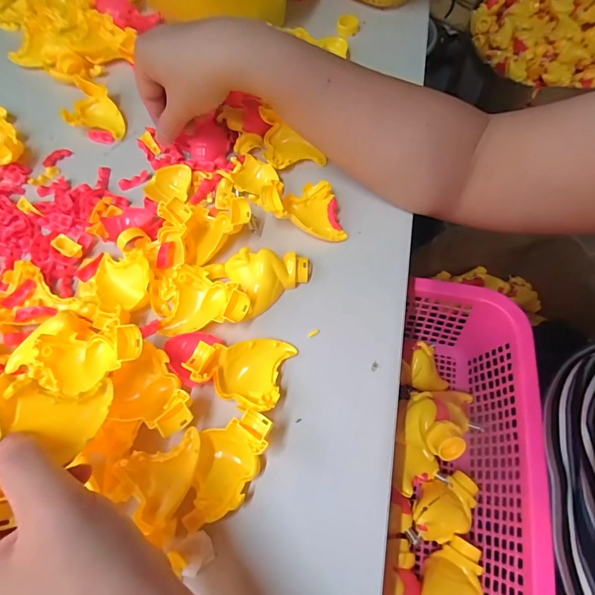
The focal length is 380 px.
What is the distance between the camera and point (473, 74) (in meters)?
1.08

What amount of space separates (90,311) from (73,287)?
45 millimetres

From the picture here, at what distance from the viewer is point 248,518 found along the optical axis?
0.25m

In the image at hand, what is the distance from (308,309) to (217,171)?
16.7cm

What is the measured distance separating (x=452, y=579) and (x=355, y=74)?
410mm

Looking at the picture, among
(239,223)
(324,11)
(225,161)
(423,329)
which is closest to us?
(239,223)

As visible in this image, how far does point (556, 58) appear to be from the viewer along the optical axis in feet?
3.06

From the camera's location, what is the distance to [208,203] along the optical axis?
35.3cm

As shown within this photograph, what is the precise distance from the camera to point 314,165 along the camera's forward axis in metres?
0.36

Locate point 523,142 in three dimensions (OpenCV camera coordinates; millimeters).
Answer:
(161, -110, 271)

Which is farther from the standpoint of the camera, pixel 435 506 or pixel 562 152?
pixel 435 506

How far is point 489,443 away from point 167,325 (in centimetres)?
32.1

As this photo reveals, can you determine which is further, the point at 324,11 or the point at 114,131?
the point at 324,11

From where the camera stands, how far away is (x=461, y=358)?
43.8 centimetres

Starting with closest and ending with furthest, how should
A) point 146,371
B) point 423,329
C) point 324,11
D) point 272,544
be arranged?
point 272,544, point 146,371, point 423,329, point 324,11

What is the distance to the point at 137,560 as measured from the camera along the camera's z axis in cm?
16.1

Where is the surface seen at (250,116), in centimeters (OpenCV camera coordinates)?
(-4.5, -17.5, 36.9)

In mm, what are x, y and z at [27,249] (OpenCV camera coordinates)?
(-239, -42, 337)

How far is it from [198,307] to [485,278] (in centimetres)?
79.9

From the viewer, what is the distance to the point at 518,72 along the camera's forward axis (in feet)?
3.05

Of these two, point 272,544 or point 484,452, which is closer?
point 272,544

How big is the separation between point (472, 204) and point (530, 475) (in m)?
0.23

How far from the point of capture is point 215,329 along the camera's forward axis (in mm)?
294
